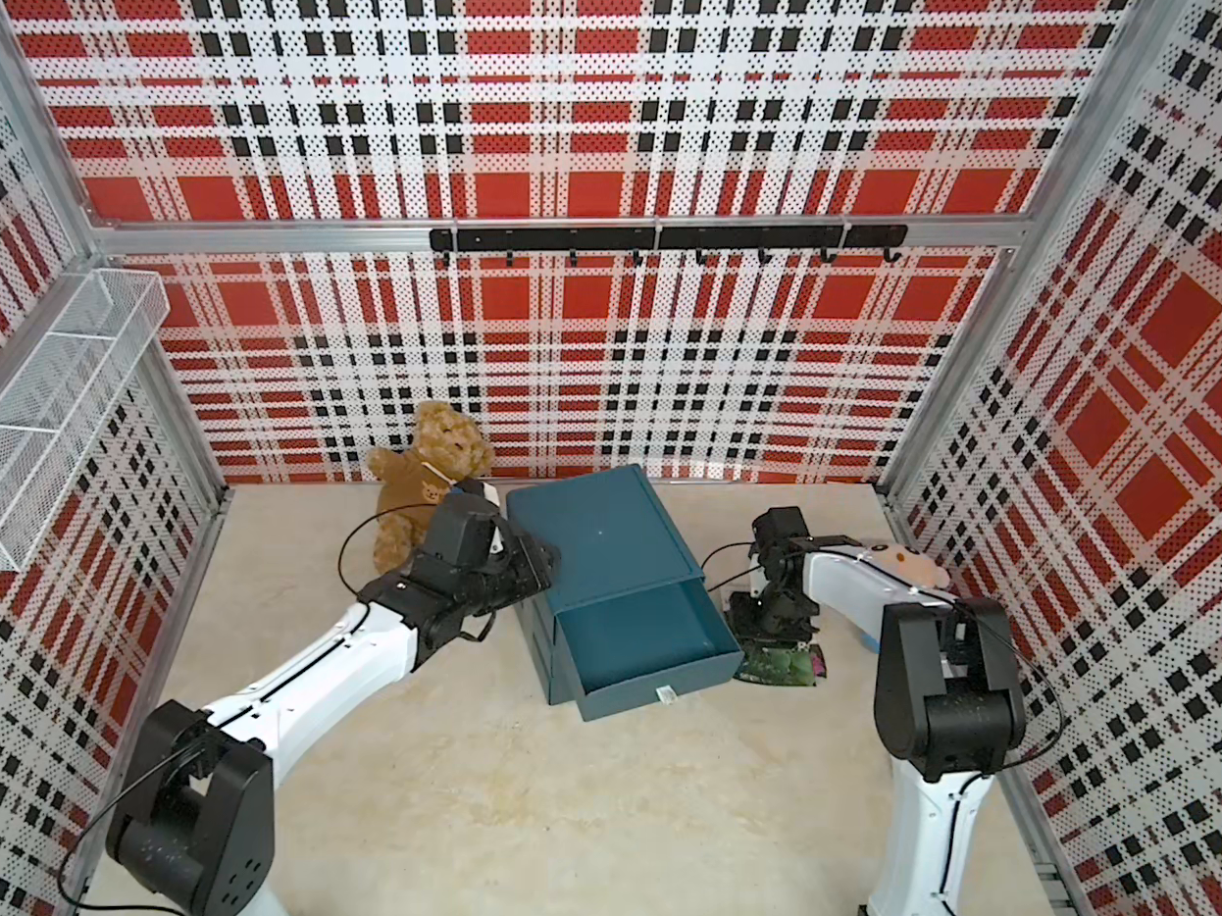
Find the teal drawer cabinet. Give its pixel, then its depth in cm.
(629, 610), 81.1 cm
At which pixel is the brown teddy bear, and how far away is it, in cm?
(449, 447), 111.7 cm
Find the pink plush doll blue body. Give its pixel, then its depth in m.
(921, 573), 1.043 m
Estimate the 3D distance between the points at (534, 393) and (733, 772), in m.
0.639
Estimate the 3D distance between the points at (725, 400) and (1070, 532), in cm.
50.4
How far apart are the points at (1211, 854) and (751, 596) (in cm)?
51.0
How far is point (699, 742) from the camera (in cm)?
94.7
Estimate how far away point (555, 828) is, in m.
0.872
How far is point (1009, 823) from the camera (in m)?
0.886
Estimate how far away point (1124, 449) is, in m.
0.802
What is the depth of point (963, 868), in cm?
61.3
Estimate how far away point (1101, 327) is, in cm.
83.4
